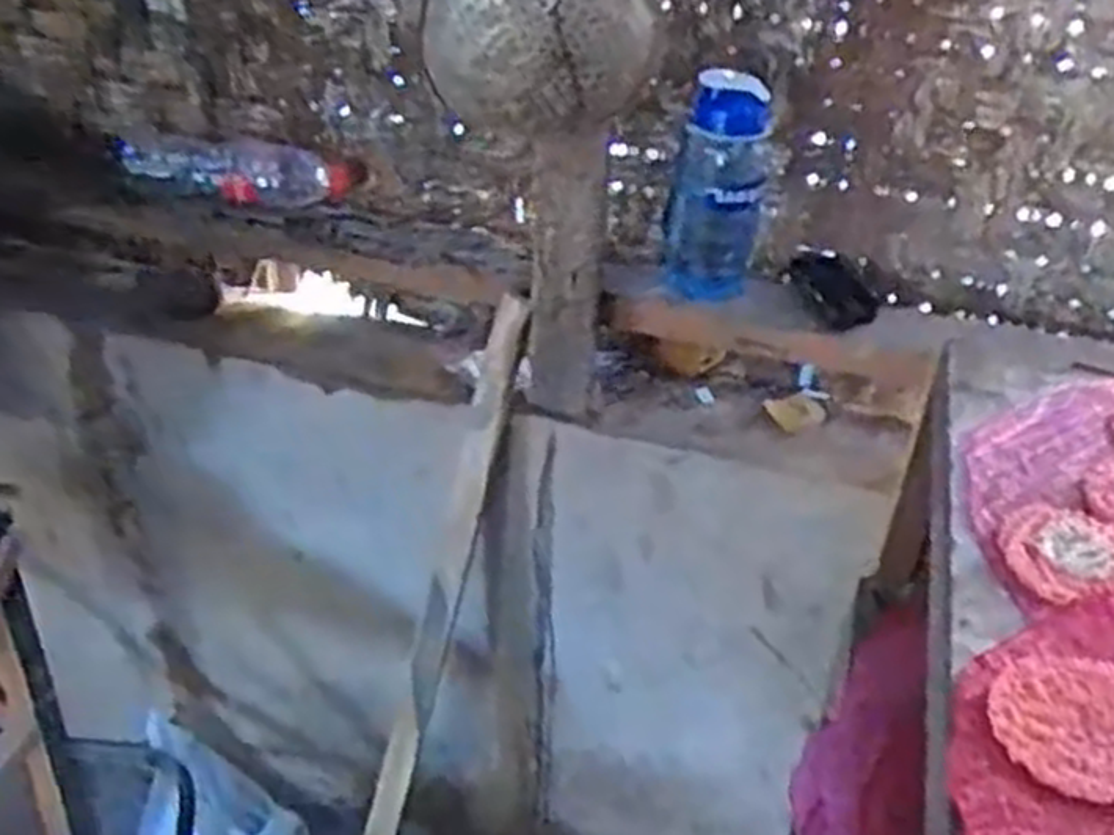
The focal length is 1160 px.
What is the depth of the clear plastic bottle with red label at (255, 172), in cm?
119.7
